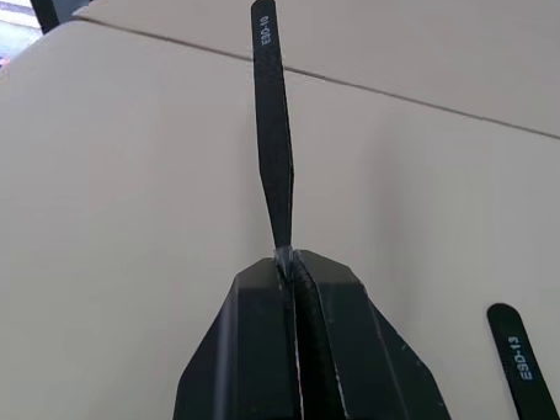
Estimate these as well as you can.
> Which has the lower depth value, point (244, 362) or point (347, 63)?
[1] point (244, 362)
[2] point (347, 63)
[1] point (244, 362)
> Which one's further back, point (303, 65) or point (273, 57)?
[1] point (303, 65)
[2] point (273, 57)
[1] point (303, 65)
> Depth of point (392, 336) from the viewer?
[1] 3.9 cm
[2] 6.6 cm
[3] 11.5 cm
[2] 6.6 cm
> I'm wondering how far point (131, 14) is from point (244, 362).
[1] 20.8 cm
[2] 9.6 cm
[1] 20.8 cm
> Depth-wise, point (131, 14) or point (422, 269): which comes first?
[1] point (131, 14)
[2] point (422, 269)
[2] point (422, 269)
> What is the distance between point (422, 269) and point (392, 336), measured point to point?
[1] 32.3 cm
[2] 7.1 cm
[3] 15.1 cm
[2] 7.1 cm
